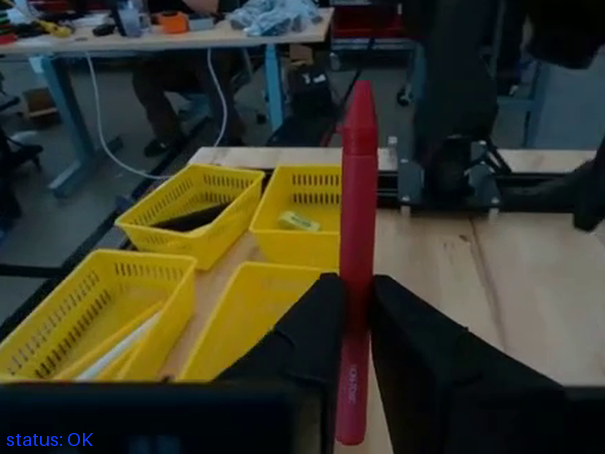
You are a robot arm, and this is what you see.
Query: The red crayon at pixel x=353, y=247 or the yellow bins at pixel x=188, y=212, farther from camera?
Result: The yellow bins is farther.
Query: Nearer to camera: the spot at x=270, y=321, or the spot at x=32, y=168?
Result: The spot at x=270, y=321 is nearer.
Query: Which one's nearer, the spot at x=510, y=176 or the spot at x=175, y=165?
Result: I'd say the spot at x=510, y=176.
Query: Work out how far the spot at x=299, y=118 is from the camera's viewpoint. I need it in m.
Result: Maybe 2.7 metres.
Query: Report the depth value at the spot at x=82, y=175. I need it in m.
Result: Maybe 2.6 metres.
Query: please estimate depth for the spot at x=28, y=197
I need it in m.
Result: I'd estimate 2.4 metres.
